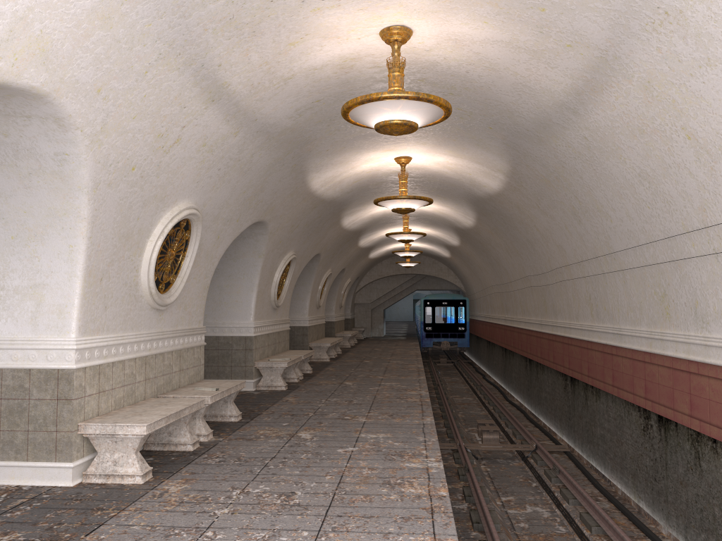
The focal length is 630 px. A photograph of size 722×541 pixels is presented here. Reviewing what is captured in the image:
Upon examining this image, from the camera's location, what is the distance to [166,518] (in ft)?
14.5

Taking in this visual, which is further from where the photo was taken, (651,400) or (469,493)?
(469,493)

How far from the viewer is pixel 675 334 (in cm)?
649

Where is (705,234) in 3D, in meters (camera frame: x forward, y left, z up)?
(5.49, -3.02, 0.32)

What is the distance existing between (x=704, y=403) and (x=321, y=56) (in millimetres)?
4897

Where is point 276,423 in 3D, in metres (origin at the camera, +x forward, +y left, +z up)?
(8.07, 1.10, -1.97)

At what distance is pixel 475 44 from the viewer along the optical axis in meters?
5.82

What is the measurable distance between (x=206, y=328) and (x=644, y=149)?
806 cm

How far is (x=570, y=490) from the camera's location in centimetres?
823

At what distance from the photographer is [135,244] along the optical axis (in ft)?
20.1

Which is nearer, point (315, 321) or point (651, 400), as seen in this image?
point (651, 400)

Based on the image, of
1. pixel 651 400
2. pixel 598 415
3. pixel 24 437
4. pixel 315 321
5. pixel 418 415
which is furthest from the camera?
pixel 315 321

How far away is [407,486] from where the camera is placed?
17.1 feet

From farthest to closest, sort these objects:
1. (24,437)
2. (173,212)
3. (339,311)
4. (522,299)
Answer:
(339,311) > (522,299) > (173,212) > (24,437)

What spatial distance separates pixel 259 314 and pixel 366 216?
5112mm

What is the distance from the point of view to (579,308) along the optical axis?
10114 mm

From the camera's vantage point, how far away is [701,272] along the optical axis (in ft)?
18.9

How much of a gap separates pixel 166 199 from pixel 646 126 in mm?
4583

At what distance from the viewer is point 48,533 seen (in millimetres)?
4123

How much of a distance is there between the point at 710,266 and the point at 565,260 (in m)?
4.75

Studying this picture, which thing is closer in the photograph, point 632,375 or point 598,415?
point 632,375

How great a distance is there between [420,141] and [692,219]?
4646 millimetres

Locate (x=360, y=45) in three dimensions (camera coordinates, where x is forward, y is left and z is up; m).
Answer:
(5.95, 0.00, 2.14)
